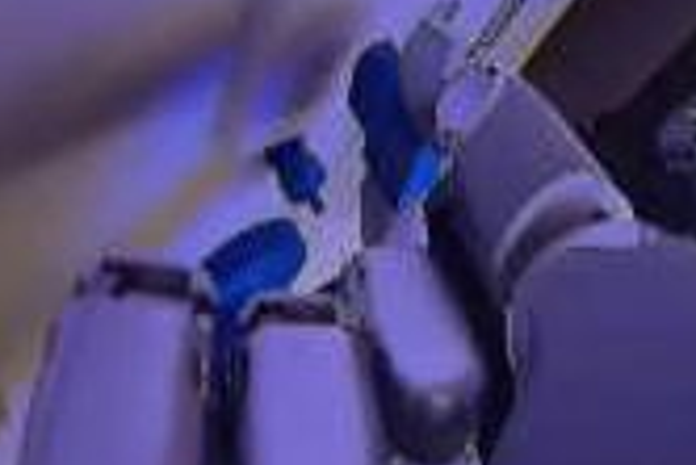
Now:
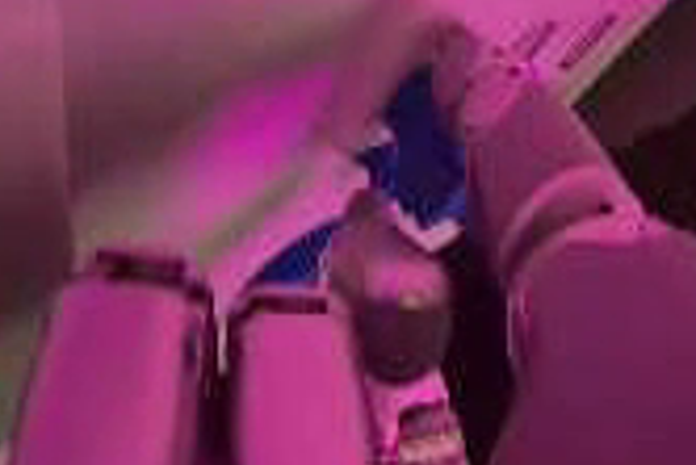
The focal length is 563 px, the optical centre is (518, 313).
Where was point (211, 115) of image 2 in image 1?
[97, 125]
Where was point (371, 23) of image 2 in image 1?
[251, 18]
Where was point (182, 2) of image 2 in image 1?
[45, 15]
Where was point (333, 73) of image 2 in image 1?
[221, 72]
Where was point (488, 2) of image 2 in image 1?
out of view
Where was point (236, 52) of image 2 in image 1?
[111, 60]
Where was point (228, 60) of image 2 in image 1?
[104, 69]
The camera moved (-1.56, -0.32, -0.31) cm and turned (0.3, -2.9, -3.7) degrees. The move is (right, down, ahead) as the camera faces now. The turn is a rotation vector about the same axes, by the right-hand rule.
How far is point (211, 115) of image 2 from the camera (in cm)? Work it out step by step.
In image 1: (97, 125)
Lens distortion: too large to triangulate
Depth by eye ≈ 9.4 cm
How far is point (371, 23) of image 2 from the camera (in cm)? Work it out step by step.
In image 1: (251, 18)
Lens distortion: too large to triangulate
Depth by eye ≈ 10.6 cm
